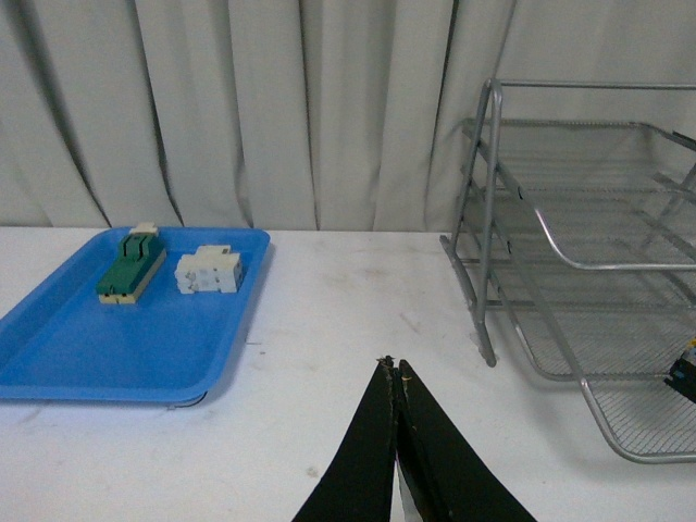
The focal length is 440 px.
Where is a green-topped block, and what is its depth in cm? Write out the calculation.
Pixel: (132, 266)
Edge pixels: (115, 257), (151, 277)
Span in pixels = sqrt((151 - 115)**2 + (277 - 257)**2) = 41 px
Physical span ~ 5.6 cm
Depth = focal length * physical span / span in pixels = 440 * 5.6 / 41 = 60.1 cm
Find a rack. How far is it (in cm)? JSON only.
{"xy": [486, 228], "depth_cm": 46.7}
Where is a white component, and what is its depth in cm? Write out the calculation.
Pixel: (209, 269)
Edge pixels: (175, 270), (241, 268)
Span in pixels = sqrt((241 - 175)**2 + (270 - 268)**2) = 66 px
Physical span ~ 8.3 cm
Depth = focal length * physical span / span in pixels = 440 * 8.3 / 66 = 55.3 cm
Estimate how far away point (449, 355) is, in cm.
48.3
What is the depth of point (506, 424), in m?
0.406
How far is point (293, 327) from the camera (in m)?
0.517
